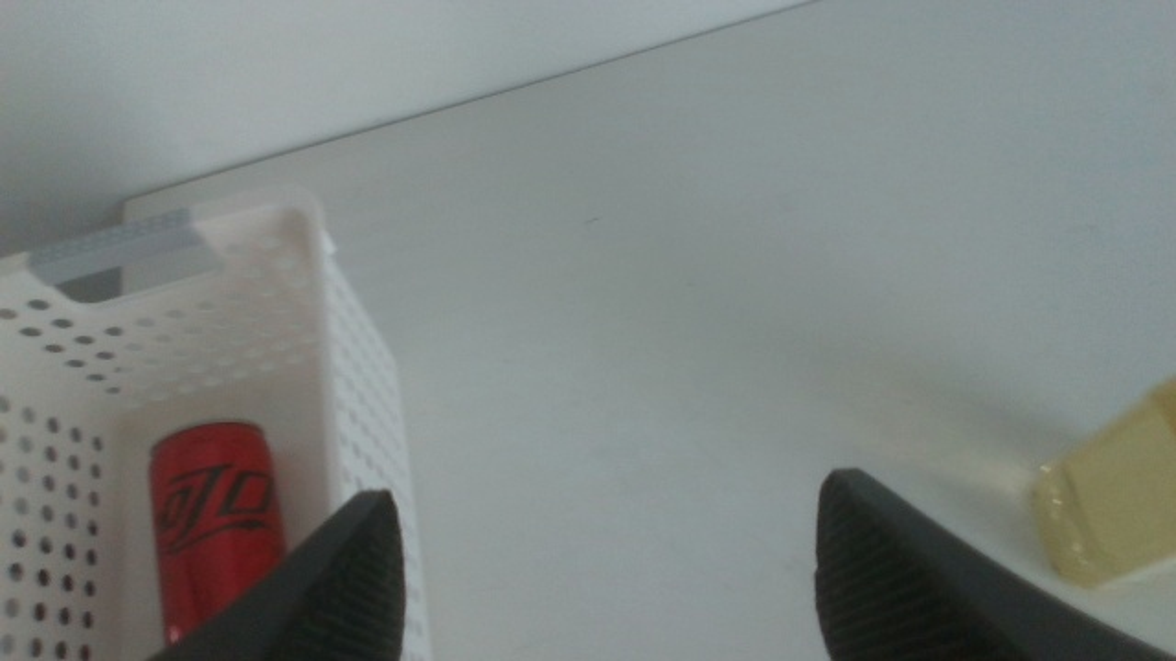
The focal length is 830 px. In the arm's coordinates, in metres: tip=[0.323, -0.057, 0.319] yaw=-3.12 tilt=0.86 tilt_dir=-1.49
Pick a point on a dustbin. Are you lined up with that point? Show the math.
Dustbin: at (359, 397)
Spot straight below the gripper: below the picture
Offset right in the picture ≈ -0.114 m
Offset up in the picture ≈ 0.110 m
Picture right, in the arm's axes = (cos(yaw), sin(yaw)) = (cos(-3.12), sin(-3.12)) = (-1.000, -0.022)
Picture up, in the arm's axes = (-sin(yaw), cos(yaw)) = (0.022, -1.000)
Move = offset right × picture right + offset up × picture up = -0.114 × (-1.000, -0.022) + 0.110 × (0.022, -1.000) = (0.116, -0.107) m
New position = tip + move = (0.323, -0.057) + (0.116, -0.107) = (0.439, -0.164) m
Distance to move = √(0.116² + (-0.107)²) = 0.158 m
Lined up (within 0.02 m)? 0.158 ≥ 0.02, so no
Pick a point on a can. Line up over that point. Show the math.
Can: at (210, 524)
Spot straight below the gripper: below the picture
Offset right in the picture ≈ -0.198 m
Offset up in the picture ≈ 0.077 m
Picture right, in the arm's axes = (cos(yaw), sin(yaw)) = (cos(-3.12), sin(-3.12)) = (-1.000, -0.022)
Picture up, in the arm's axes = (-sin(yaw), cos(yaw)) = (0.022, -1.000)
Move = offset right × picture right + offset up × picture up = -0.198 × (-1.000, -0.022) + 0.077 × (0.022, -1.000) = (0.200, -0.073) m
New position = tip + move = (0.323, -0.057) + (0.200, -0.073) = (0.523, -0.130) m
Distance to move = √(0.200² + (-0.073)²) = 0.213 m
Lined up to begin with (within 0.02 m)? 0.213 ≥ 0.02, so no
